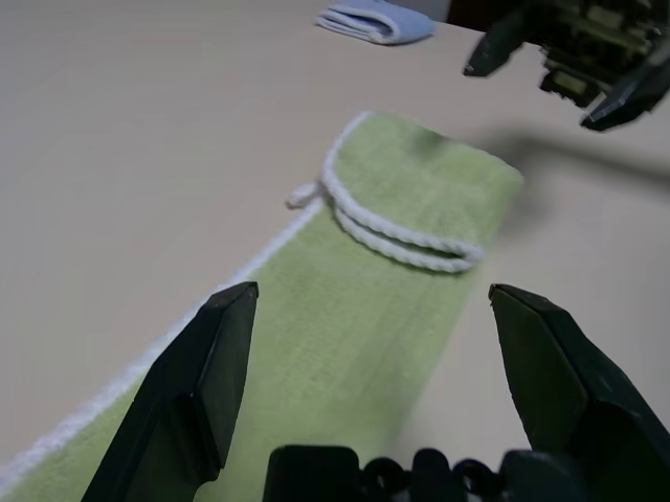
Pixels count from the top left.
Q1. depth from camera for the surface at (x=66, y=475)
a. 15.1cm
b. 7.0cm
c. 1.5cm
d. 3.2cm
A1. a.

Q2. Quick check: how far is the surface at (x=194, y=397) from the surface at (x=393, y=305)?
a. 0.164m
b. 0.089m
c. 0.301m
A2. a.

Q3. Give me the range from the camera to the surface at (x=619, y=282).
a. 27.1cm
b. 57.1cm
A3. a.

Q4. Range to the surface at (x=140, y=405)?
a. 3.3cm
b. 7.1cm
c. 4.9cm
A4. b.

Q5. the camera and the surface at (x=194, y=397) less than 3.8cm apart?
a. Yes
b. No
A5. b.

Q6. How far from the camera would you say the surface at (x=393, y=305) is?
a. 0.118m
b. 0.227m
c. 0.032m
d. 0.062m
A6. b.

